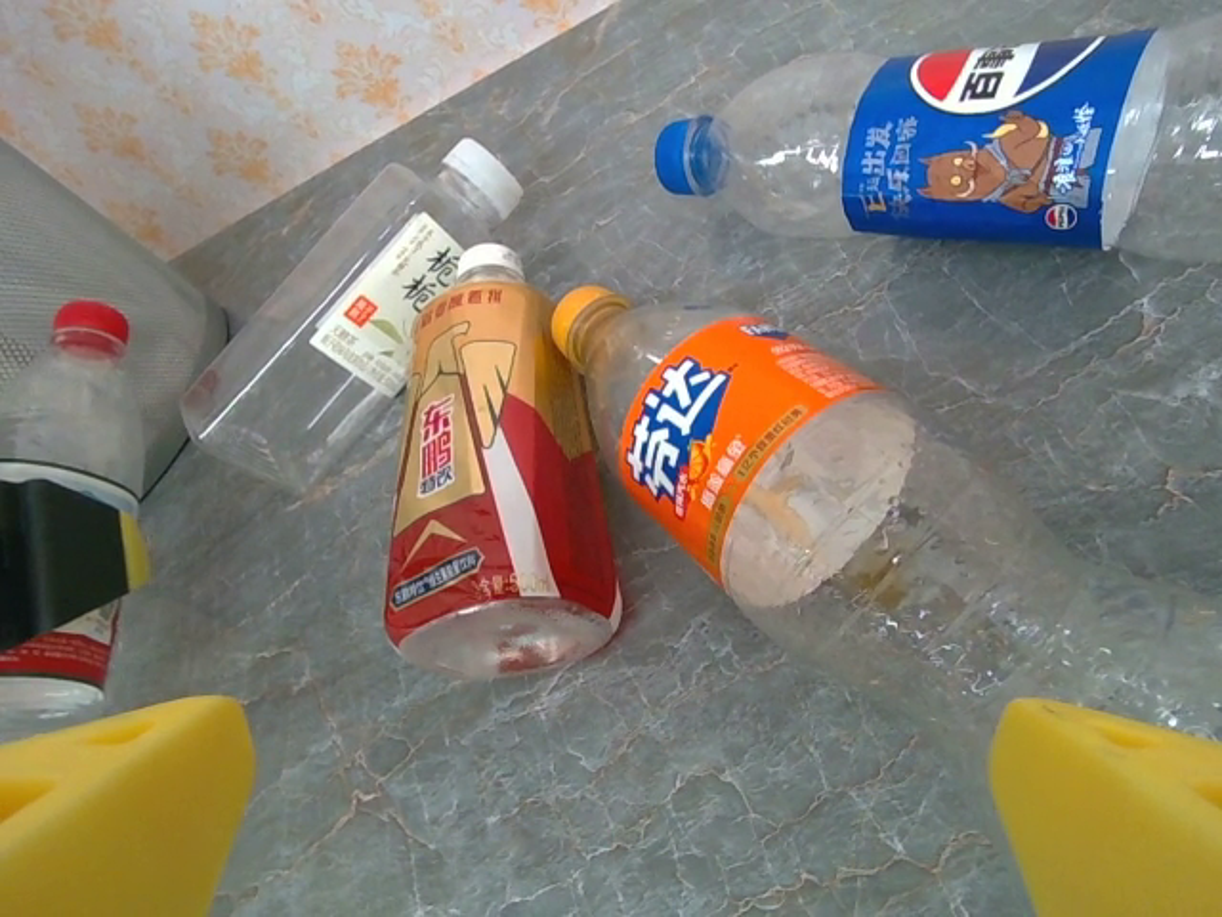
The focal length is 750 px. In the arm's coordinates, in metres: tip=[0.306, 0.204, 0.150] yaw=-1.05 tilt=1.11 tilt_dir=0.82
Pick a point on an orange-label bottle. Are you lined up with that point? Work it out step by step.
Orange-label bottle: pixel (736, 390)
Spot straight below the gripper: (889, 830)
Gap right in the image: about -0.003 m
Gap up in the image: about 0.097 m
Image right, in the arm's axes = (cos(yaw), sin(yaw)) = (cos(-1.05), sin(-1.05)) = (0.498, -0.867)
Image up, in the arm's axes = (-sin(yaw), cos(yaw)) = (0.867, 0.498)
Move = gap right * image right + gap up * image up = -0.003 * (0.498, -0.867) + 0.097 * (0.867, 0.498) = (0.083, 0.051) m
Goal = tip + move = (0.306, 0.204) + (0.083, 0.051) = (0.389, 0.255) m
Distance to move = sqrt(0.083^2 + 0.051^2) = 0.097 m
Lined up (within 0.02 m)? 0.097 >= 0.02, so no
